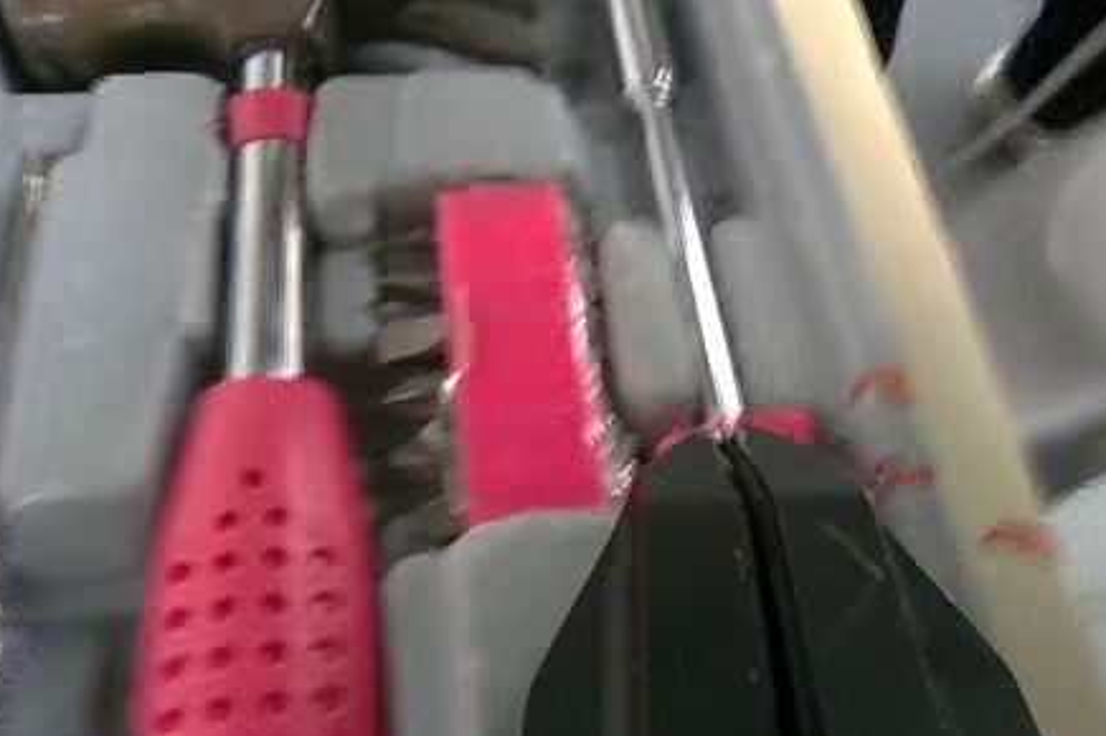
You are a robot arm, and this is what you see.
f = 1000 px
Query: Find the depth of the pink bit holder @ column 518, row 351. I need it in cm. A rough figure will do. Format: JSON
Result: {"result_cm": 11}
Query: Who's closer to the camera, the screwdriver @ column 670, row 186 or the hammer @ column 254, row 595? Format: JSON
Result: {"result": "hammer"}
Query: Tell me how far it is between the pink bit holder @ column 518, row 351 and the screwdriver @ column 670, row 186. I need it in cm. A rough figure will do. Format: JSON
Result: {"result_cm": 3}
